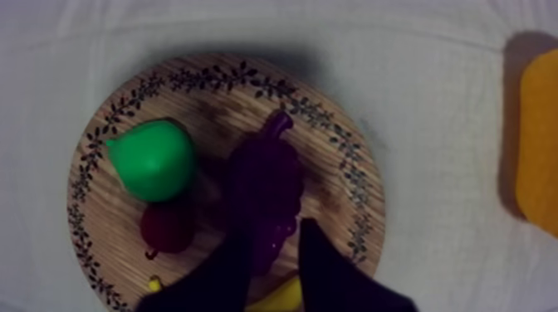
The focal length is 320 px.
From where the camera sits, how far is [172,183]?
23.2 centimetres

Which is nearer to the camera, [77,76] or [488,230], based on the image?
[77,76]

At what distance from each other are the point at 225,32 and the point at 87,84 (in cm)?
14.3

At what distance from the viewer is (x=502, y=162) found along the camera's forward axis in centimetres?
29.1

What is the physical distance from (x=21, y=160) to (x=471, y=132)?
1.561 ft

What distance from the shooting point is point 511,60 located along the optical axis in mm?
283

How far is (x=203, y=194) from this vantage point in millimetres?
274

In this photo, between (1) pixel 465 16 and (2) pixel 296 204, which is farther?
(1) pixel 465 16

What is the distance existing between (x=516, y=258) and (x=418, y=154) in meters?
0.198

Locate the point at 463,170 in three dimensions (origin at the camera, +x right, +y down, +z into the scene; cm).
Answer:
(17.5, 1.4, 28.9)

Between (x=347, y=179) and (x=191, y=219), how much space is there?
13.7cm

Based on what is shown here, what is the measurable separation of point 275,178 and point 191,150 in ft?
0.232

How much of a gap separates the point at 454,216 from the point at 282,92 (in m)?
0.209

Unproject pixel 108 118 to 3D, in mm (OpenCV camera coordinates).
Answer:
(-164, -35, 260)

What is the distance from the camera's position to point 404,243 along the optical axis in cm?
29.1

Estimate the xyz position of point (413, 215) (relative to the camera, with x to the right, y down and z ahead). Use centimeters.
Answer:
(12.0, 5.6, 28.9)

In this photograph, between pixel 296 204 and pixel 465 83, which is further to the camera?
pixel 465 83

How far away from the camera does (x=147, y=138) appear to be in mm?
221

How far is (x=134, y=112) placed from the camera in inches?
10.30

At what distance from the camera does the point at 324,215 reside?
27.8 centimetres

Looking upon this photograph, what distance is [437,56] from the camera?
0.278m
